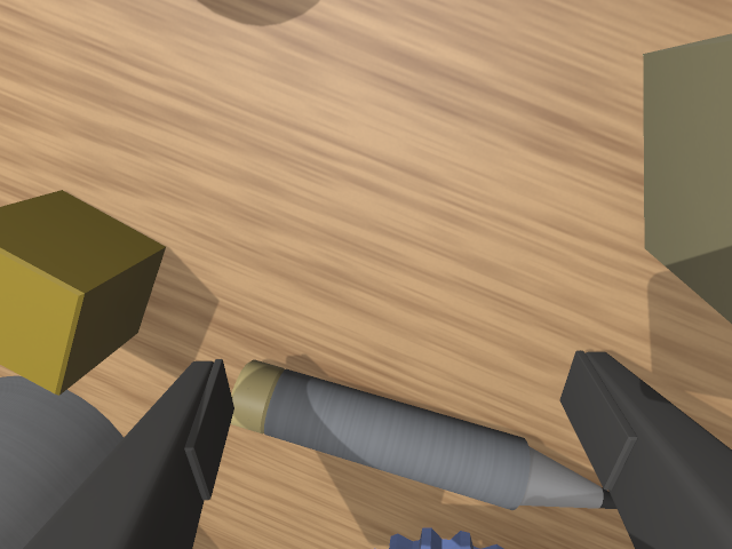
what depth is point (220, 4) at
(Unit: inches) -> 4.0 inches
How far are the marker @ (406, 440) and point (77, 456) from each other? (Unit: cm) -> 10.6 centimetres
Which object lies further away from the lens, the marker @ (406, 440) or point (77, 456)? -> Point (77, 456)
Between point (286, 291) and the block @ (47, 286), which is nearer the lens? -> The block @ (47, 286)
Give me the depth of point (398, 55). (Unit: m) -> 0.099 metres
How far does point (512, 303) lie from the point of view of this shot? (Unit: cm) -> 11.6 centimetres
